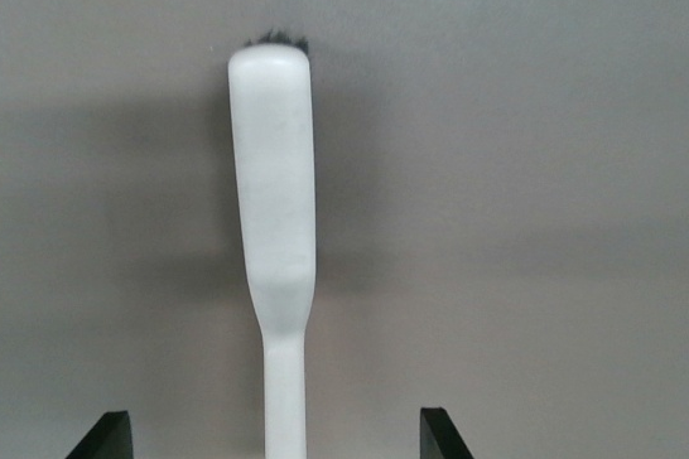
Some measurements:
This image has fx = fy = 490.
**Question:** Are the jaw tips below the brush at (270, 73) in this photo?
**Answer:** Yes

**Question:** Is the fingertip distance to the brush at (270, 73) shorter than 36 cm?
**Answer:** Yes

